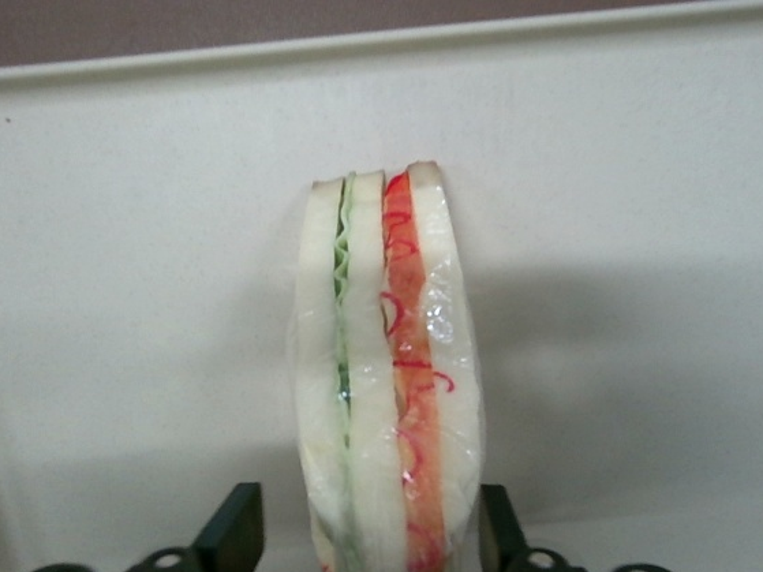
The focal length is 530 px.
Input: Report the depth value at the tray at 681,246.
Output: approx. 20.0cm
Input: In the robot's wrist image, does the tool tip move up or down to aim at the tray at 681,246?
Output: up
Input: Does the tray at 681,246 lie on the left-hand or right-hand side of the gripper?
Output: right
